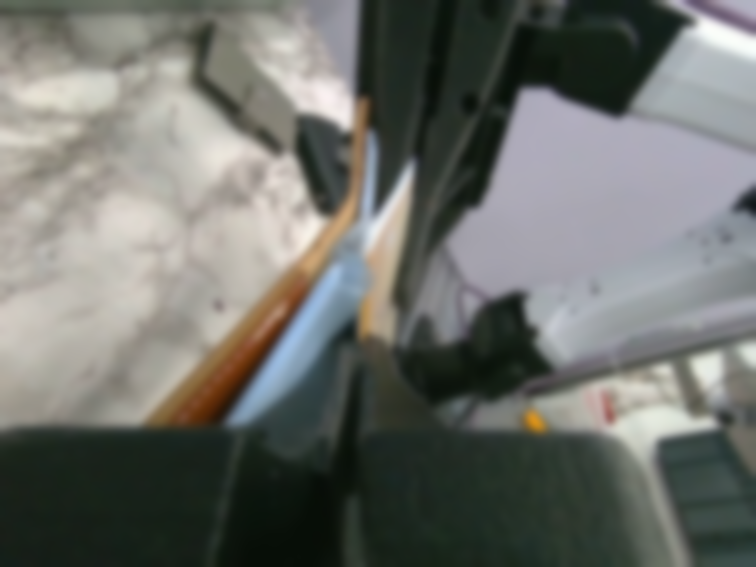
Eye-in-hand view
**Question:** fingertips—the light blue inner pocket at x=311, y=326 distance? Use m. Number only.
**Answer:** 0.052

